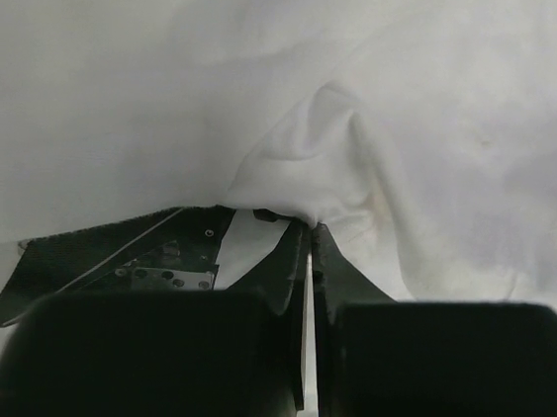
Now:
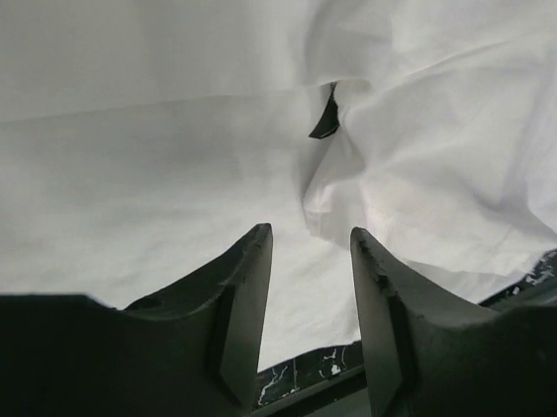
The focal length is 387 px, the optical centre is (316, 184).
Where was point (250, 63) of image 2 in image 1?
out of view
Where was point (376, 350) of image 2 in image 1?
on the gripper
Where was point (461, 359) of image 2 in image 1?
on the gripper
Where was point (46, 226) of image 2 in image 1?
out of view
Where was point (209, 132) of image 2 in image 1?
out of view
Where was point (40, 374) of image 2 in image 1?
on the gripper
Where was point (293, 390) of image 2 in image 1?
out of view
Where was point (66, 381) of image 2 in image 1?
on the gripper
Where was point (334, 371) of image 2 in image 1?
out of view
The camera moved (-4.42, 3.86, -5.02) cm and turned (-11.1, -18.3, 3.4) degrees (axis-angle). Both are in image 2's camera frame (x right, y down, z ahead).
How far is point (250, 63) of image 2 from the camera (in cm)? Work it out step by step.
Match in image 1: out of view, so can't triangulate
Estimated depth ≈ 14.4 cm
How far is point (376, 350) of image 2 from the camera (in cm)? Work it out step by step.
Match in image 1: it moves with the camera, so can't triangulate
Estimated depth ≈ 9.0 cm
